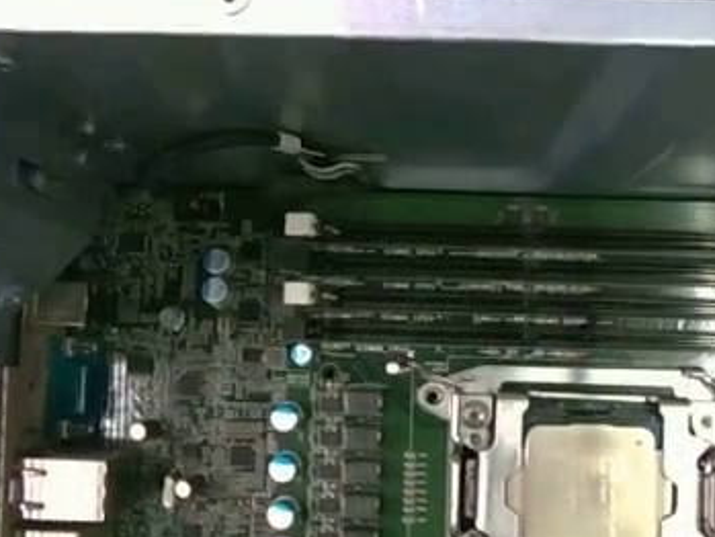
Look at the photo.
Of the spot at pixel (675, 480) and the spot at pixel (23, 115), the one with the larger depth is the spot at pixel (675, 480).
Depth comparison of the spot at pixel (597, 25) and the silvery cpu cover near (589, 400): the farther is the silvery cpu cover near (589, 400).
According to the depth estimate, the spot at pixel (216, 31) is 10.8cm from the camera.
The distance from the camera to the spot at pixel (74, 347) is 25.1cm.
